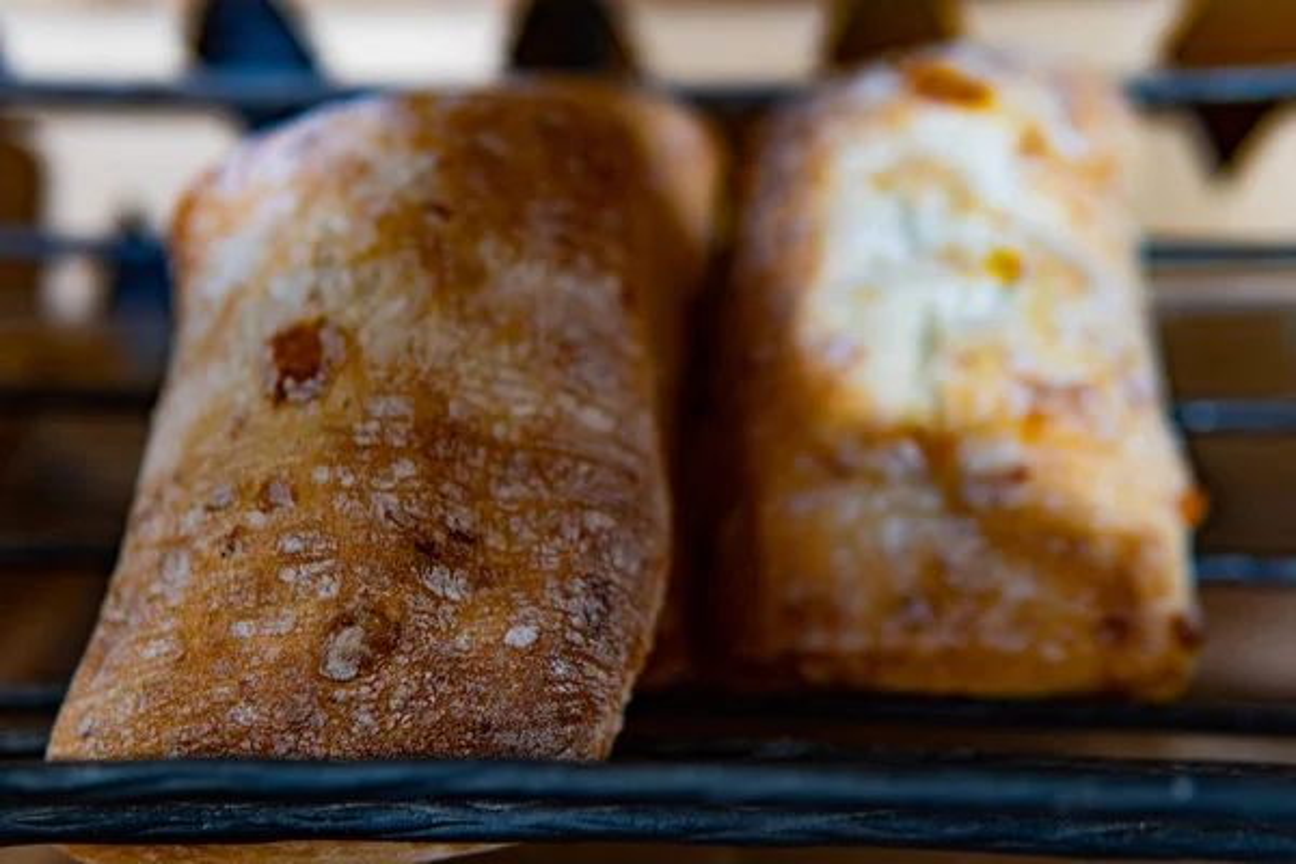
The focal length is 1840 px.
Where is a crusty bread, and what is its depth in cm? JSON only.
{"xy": [400, 446], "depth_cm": 32.0}
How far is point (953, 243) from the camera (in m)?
0.40
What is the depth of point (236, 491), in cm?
32.2
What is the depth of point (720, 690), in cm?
38.5
